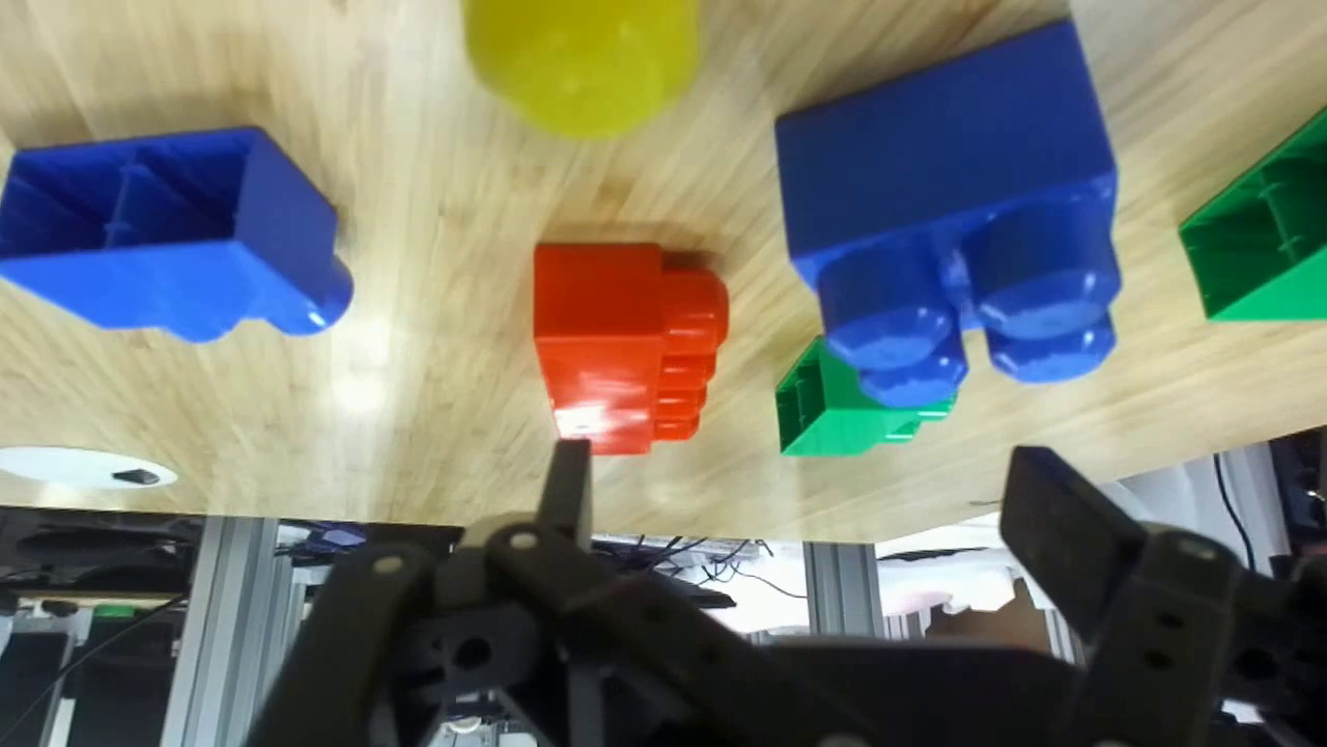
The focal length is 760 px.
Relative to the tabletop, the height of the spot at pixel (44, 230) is 0.02 m.
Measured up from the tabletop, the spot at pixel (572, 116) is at 0.06 m.
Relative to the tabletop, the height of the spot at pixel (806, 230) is 0.03 m.
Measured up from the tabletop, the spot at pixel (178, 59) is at 0.00 m.
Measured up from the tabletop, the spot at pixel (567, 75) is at 0.06 m.
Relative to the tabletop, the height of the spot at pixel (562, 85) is 0.06 m.
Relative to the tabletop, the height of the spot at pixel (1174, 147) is 0.00 m.
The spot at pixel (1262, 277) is 0.03 m above the tabletop.
